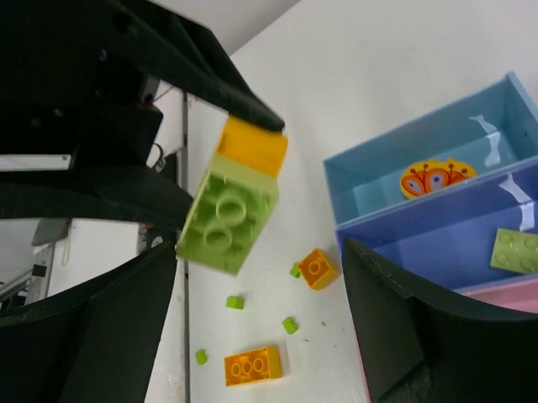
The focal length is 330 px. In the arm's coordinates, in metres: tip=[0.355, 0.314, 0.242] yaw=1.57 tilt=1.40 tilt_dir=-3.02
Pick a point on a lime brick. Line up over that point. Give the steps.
Lime brick: pixel (225, 220)
Where the gripper would land: (259, 246)
Offset right in the image: about -0.006 m
Offset up in the image: about 0.008 m
Image right, in the arm's axes = (cos(yaw), sin(yaw)) = (cos(1.57), sin(1.57)) = (0.001, 1.000)
Image up, in the arm's axes = (-sin(yaw), cos(yaw)) = (-1.000, 0.001)
Move = offset right * image right + offset up * image up = -0.006 * (0.001, 1.000) + 0.008 * (-1.000, 0.001) = (-0.008, -0.006) m
New position = tip + move = (0.355, 0.314) + (-0.008, -0.006) = (0.347, 0.308) m
Length of the move = sqrt((-0.008)^2 + (-0.006)^2) = 0.010 m
Lined up to begin with (within 0.02 m)? 0.010 < 0.02, so yes
